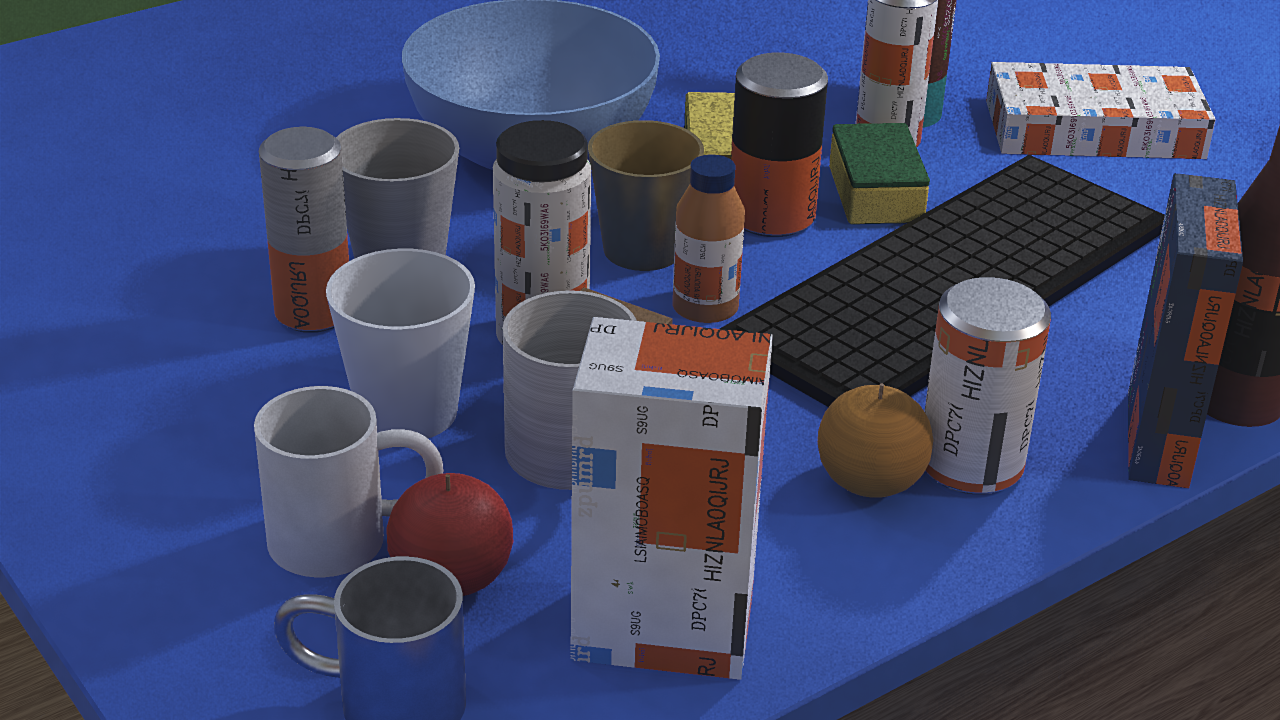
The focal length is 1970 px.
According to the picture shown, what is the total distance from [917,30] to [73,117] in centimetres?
67.3

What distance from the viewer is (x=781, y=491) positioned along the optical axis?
121.2 cm

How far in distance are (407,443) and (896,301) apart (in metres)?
0.401

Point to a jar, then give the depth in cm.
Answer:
(540,213), 124.7 cm

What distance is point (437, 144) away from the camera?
1388 mm

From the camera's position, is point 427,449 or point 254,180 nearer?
point 427,449

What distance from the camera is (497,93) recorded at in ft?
5.229

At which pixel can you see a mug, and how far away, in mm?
(326, 490), 1101 mm

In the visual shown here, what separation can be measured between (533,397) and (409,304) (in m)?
0.137

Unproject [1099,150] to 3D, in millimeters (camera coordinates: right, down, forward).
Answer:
(365, -167, 1565)

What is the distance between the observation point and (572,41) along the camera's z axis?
5.238ft

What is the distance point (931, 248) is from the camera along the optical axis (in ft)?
4.647

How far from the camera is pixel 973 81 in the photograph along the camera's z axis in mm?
1671

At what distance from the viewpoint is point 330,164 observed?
1.272 meters

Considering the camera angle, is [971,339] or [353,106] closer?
[971,339]

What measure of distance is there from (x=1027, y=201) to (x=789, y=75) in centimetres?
21.7

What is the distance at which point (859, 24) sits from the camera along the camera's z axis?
5.762 feet

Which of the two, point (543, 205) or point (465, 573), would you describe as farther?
point (543, 205)

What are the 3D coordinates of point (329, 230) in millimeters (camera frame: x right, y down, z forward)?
(-204, -85, 1296)
